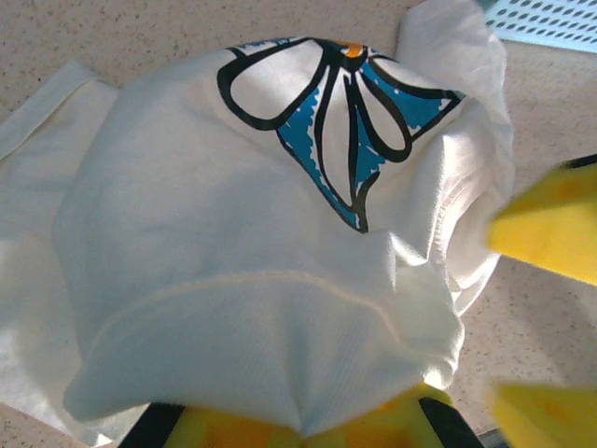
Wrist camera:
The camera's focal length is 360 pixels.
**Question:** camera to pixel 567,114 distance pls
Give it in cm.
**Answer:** 42.8 cm

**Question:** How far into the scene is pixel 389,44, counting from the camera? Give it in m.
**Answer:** 0.370 m

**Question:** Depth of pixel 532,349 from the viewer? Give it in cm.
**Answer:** 32.9 cm

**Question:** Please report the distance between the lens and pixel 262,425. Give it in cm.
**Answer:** 5.8 cm

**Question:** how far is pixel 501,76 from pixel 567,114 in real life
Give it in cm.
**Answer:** 12.9 cm

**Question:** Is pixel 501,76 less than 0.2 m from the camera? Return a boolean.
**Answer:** false

